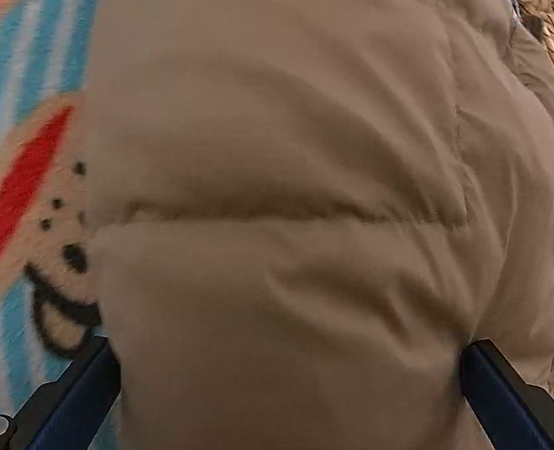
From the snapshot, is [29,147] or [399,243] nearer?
[399,243]

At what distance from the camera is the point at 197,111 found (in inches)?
3.09

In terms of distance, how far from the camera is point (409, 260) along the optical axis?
8.3 centimetres

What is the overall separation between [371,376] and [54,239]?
11.1 centimetres

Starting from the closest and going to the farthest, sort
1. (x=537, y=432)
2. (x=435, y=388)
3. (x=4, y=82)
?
(x=537, y=432) → (x=435, y=388) → (x=4, y=82)

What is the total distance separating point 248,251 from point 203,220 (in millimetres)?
11

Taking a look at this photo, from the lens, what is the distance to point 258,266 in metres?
0.076

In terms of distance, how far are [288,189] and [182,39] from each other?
0.042 meters

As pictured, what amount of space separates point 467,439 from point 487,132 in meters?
0.089

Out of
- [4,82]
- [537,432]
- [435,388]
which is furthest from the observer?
[4,82]

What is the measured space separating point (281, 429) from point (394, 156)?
0.204 feet

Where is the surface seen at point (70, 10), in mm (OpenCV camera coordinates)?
(-82, -84, 130)

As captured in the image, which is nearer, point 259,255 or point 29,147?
point 259,255

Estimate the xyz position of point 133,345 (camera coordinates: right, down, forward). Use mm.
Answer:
(-33, 28, 87)

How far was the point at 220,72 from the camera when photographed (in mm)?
78

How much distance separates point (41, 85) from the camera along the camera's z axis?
0.407 ft

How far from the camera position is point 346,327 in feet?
0.258

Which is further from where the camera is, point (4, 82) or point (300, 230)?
point (4, 82)

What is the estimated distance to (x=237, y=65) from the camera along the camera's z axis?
0.078m

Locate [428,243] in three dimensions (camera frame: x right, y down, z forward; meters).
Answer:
(0.034, 0.004, 0.086)

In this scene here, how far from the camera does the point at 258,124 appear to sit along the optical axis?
0.250 feet

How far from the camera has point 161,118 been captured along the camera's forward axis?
0.267 feet
